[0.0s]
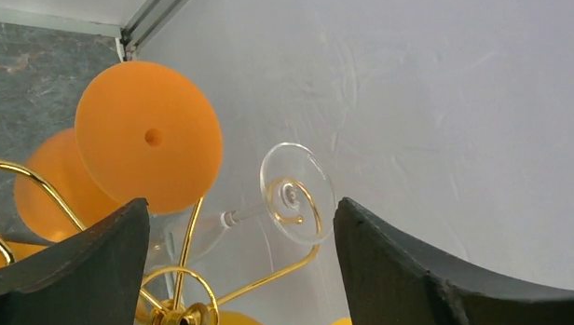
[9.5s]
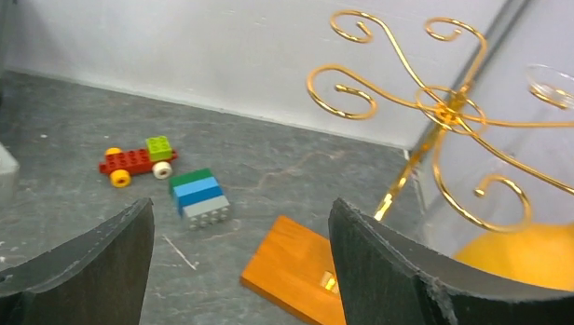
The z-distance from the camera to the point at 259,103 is 0.77 meters.
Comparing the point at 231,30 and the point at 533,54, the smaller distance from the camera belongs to the point at 533,54.
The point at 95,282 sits 0.09 meters from the camera.
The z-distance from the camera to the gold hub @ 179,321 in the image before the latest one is 0.19 meters.
